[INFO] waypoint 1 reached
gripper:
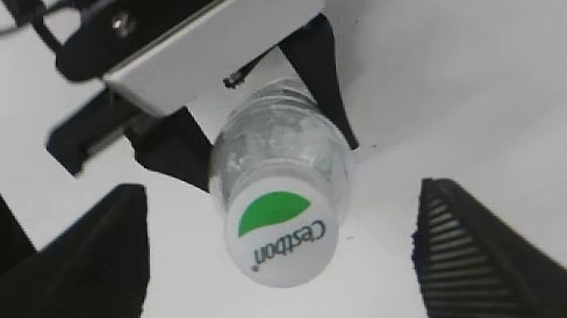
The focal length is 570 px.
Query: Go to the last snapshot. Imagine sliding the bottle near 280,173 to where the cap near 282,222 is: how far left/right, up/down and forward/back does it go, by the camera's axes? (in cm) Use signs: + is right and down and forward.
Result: +0.1, +1.2, -0.5
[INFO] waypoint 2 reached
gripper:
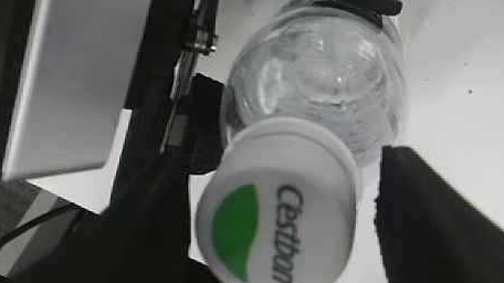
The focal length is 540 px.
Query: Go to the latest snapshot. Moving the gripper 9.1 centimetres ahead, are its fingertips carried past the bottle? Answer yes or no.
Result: Yes.
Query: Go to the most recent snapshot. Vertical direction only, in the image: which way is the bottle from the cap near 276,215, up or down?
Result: up
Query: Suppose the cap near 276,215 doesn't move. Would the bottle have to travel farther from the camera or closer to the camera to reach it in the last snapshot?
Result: closer
